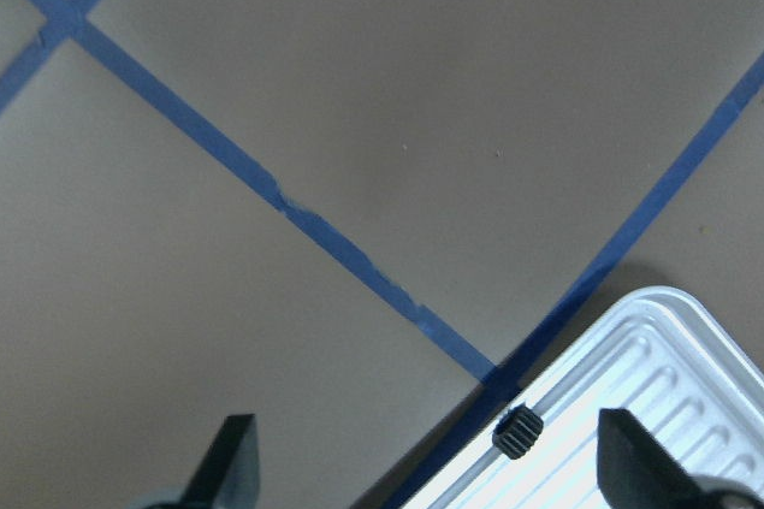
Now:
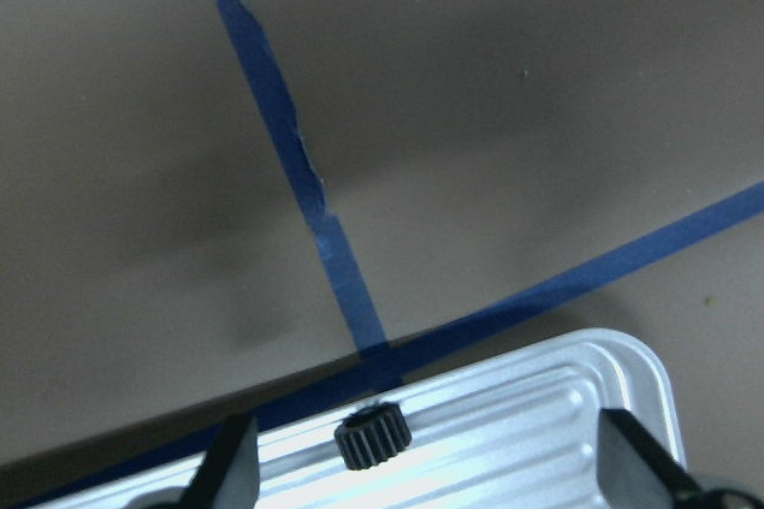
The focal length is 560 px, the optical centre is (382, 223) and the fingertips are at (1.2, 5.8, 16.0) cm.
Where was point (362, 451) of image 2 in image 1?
[515, 445]
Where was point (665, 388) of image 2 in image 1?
[699, 307]
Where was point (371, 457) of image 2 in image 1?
[523, 446]
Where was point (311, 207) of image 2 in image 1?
[404, 308]
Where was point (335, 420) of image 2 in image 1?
[488, 433]
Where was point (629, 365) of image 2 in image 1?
[667, 301]
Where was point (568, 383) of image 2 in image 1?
[631, 333]
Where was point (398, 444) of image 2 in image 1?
[535, 430]
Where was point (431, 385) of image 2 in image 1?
[539, 381]
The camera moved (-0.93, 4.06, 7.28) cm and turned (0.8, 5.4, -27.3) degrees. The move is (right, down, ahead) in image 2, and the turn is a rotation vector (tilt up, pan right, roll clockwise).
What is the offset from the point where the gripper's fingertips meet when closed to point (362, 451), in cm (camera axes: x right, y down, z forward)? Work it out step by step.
Same point in image 1: (515, 445)
Lens distortion: small
Corrected for the turn = (515, 445) rotated by (-0.8, -5.4, 27.3) degrees = (346, 476)
Disparity in y = 476 − 451 = 25 px
Pixels from centre = 476 − 223 = 253 px
Depth = (focal length × move down − pixels from centre × move ahead) / disparity = (560 × 4.06 − 253 × 7.28) / 25 = (2273.6 − 1841.84) / 25 = 431.76 / 25 = 17.3 cm
Right of the camera = (x − centre x) × depth / focal length = (362 − 382) × 17.3 / 560 = -0.6 cm
Down from the camera = (y − centre y) × depth / focal length = (451 − 223) × 17.3 / 560 = 7.0 cm
From the fingertips = (right, down, depth) − fingertips = (-0.6, 7.0, 17.3) − (1.2, 5.8, 16.0) = (-1.8, 1.2, 1.3) cm
Between the fingers? maybe
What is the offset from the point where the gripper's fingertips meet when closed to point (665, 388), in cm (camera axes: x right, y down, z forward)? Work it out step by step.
Same point in image 1: (699, 307)
Lens distortion: small
Corrected for the turn = (699, 307) rotated by (-0.8, -5.4, 27.3) degrees = (564, 430)
Disparity in x = 564 − 665 = -101 px
Pixels from centre = 564 − 382 = 182 px
Depth = (focal length × move right − pixels from centre × move ahead) / disparity = (560 × (-0.93) − 182 × 7.28) / (-101) = (-520.8 − 1324.96) / (-101) = -1845.76 / (-101) = 18.3 cm
Right of the camera = (x − centre x) × depth / focal length = (665 − 382) × 18.3 / 560 = 9.2 cm
Down from the camera = (y − centre y) × depth / focal length = (388 − 223) × 18.3 / 560 = 5.4 cm
From the fingertips = (right, down, depth) − fingertips = (9.2, 5.4, 18.3) − (1.2, 5.8, 16.0) = (8.0, -0.4, 2.3) cm
Between the fingers? no
